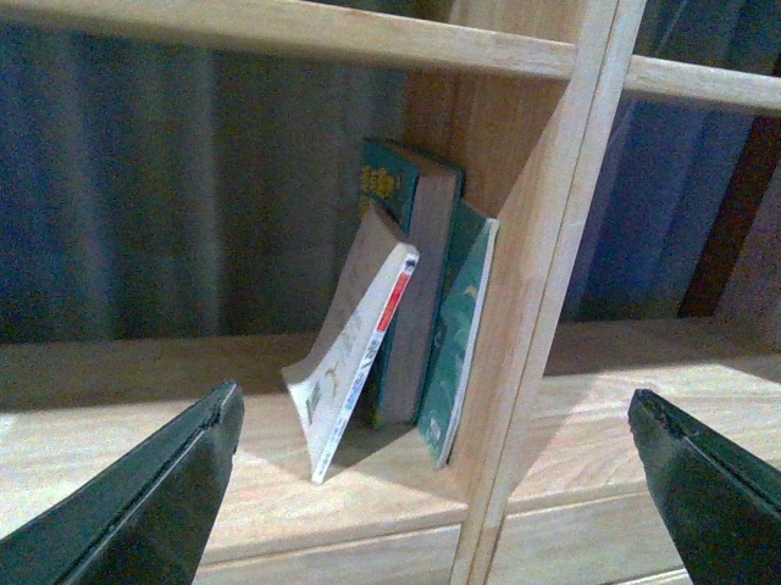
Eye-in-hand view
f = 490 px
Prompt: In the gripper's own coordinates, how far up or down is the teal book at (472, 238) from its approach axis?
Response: Down by 7.4 centimeters.

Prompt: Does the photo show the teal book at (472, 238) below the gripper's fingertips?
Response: No.

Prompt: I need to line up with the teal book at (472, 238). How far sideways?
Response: Right by 5.3 centimeters.

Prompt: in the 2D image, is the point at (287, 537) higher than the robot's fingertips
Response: No.

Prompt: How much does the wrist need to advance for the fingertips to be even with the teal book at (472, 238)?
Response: 26.1 centimeters.

